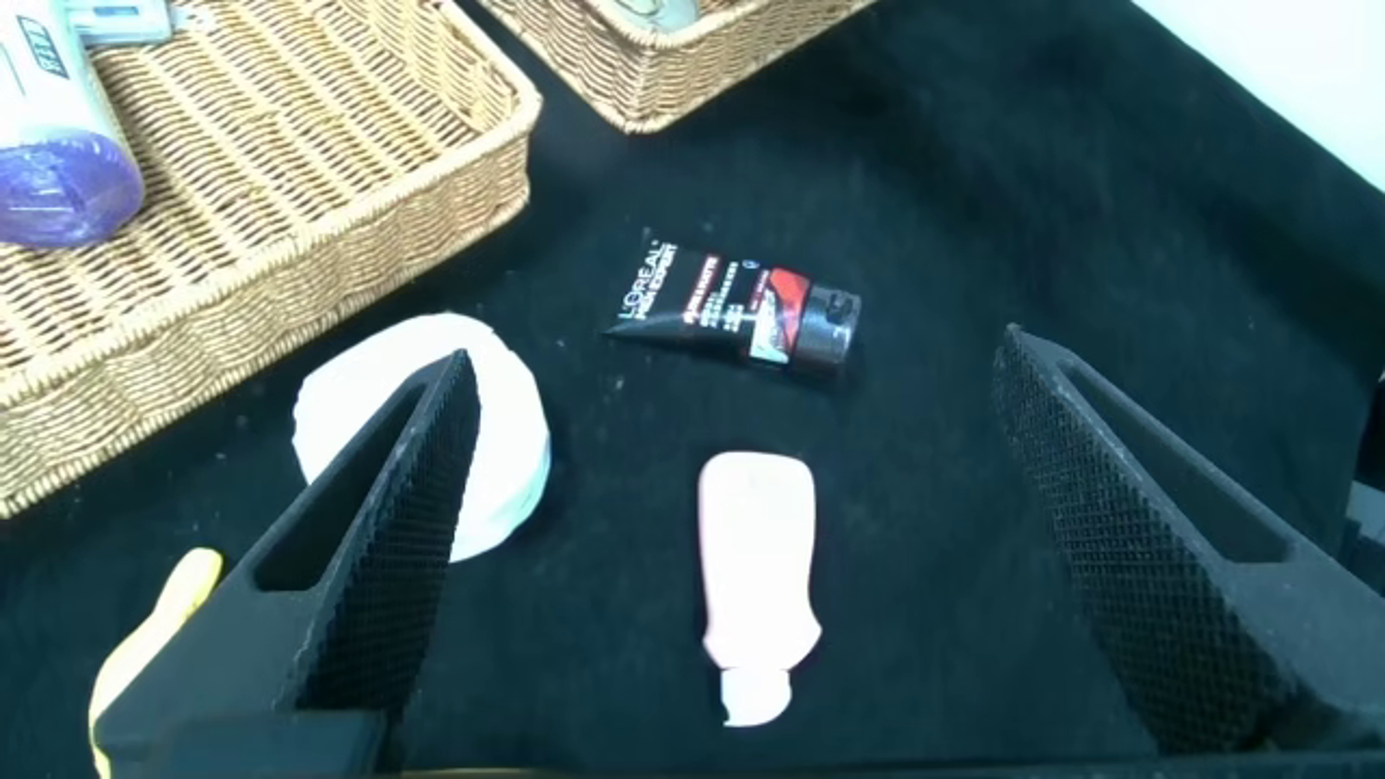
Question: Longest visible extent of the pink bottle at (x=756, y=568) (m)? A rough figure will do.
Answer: 0.11 m

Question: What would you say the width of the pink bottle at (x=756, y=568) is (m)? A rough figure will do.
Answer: 0.05 m

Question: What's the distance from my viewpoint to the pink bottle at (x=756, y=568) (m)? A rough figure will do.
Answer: 0.30 m

